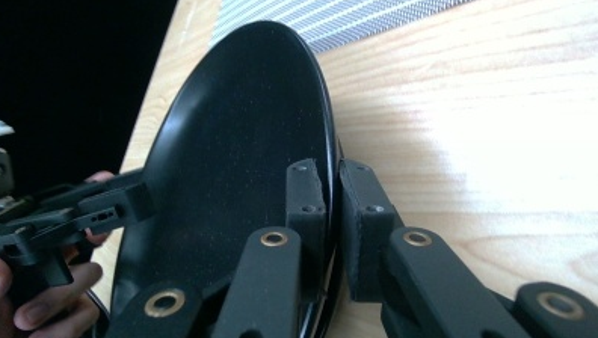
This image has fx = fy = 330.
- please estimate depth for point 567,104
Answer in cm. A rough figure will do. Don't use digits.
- eleven centimetres
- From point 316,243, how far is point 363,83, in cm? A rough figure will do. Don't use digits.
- thirteen centimetres
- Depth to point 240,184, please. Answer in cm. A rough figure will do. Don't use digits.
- twenty centimetres
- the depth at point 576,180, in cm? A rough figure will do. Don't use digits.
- ten centimetres
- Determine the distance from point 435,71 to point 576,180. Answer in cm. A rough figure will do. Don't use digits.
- seven centimetres
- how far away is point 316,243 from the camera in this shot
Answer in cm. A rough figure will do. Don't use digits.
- eight centimetres
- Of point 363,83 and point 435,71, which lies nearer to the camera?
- point 435,71
